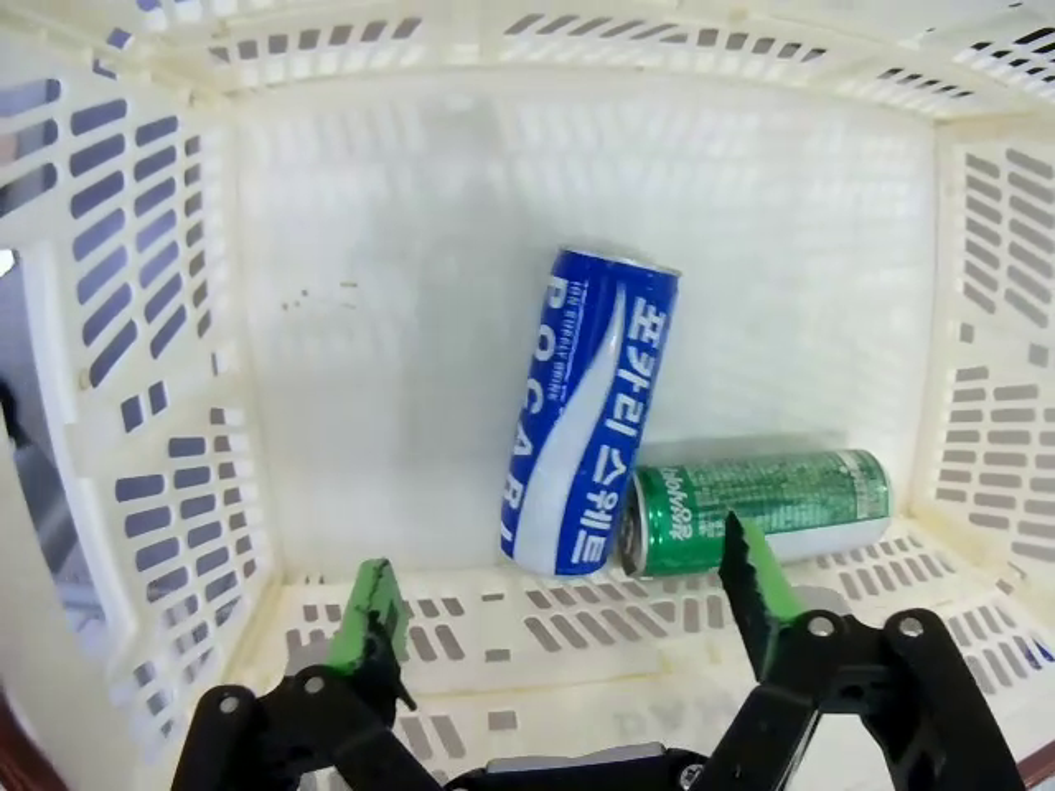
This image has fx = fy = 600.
(1) If the blue can located at (610, 305) is to end up where the green can located at (818, 503) is now, must it go left or right in the camera view?
Solution: right
(2) To get the blue can located at (610, 305) sliding away from the green can located at (818, 503), which side of it do I hit, left or right, camera view?
Solution: right
(3) If the basket located at (287, 215) were nudged away from the picture's centre line, which way would it travel, right or left?
Solution: left
